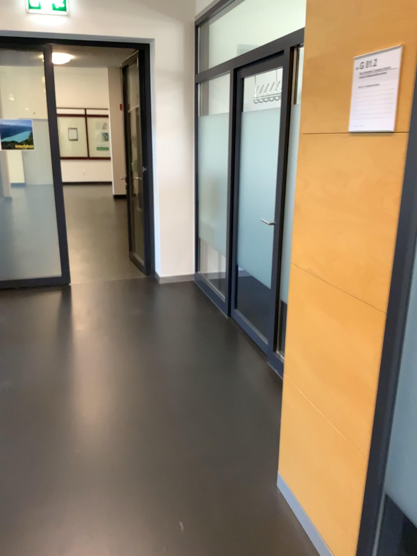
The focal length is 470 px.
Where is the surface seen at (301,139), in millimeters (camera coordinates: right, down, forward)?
(341, -481, 1686)

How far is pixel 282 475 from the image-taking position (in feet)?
6.97

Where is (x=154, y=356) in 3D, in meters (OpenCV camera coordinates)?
(-0.39, 0.62, 3.45)

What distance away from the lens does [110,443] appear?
2463mm

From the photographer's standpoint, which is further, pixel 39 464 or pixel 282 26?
pixel 282 26

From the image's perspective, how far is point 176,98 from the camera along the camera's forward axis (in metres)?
4.71

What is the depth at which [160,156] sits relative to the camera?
4.86 meters

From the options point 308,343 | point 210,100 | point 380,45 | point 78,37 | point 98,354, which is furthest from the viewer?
point 210,100

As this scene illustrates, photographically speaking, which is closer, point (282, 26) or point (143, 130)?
point (282, 26)

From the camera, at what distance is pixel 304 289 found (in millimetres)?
1774

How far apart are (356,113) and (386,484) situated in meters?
1.13

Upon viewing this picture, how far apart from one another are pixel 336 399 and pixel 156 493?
1.01 metres

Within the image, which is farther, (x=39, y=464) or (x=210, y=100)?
(x=210, y=100)

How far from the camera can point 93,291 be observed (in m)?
4.81

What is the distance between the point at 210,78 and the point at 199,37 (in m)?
0.41

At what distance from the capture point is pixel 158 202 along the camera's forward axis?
4.89 meters

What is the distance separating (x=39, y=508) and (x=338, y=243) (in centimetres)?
169

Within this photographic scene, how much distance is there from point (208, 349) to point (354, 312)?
7.16ft

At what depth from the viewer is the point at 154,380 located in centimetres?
311

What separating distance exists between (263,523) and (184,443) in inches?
25.0

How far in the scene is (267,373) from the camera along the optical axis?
3.19m

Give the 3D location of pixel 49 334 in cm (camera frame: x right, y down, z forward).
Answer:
(-128, 51, 380)

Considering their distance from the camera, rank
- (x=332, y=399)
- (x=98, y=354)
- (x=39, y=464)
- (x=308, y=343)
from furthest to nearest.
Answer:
(x=98, y=354) → (x=39, y=464) → (x=308, y=343) → (x=332, y=399)
